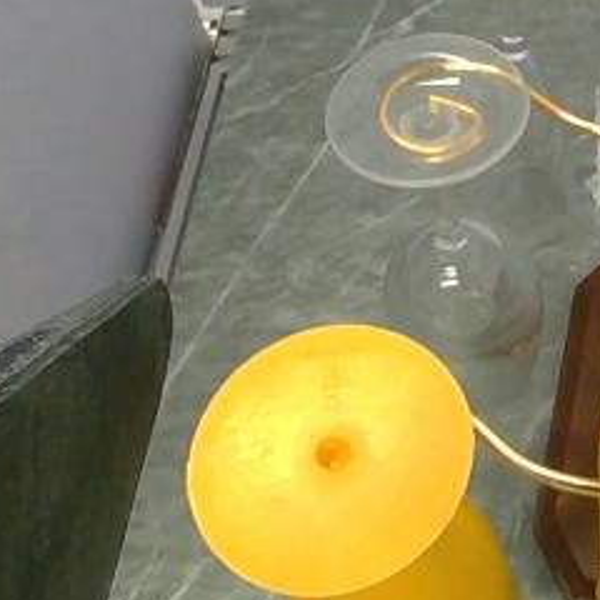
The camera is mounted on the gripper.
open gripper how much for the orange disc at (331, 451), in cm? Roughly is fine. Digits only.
7
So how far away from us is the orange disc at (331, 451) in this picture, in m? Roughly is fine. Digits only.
0.26
